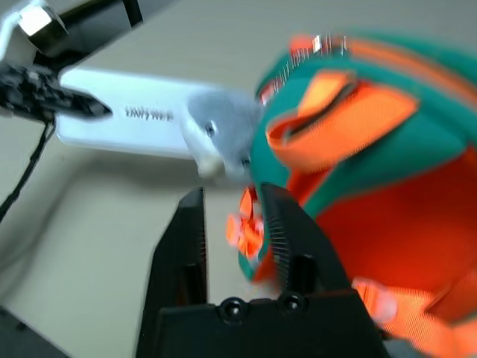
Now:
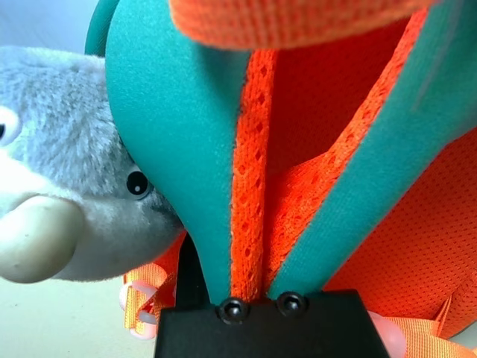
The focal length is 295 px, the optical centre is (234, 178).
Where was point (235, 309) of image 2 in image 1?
on the gripper
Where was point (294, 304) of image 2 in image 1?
on the gripper
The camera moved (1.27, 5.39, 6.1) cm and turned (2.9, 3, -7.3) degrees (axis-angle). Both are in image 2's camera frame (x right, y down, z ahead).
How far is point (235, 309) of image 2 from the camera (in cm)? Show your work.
In image 1: it moves with the camera, so can't triangulate
Depth by eye ≈ 6.9 cm
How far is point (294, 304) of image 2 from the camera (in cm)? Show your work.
In image 1: it moves with the camera, so can't triangulate
Depth by eye ≈ 7.0 cm
